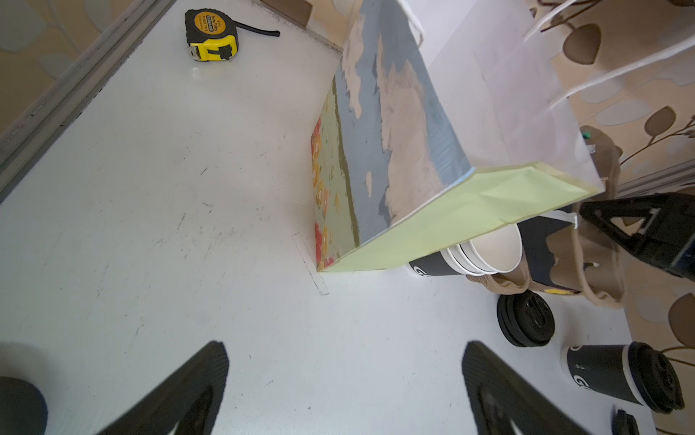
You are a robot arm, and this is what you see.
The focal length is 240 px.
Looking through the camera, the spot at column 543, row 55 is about 18.3 cm away.
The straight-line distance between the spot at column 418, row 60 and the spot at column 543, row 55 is 12.0 cm.
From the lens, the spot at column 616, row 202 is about 28.8 cm away.
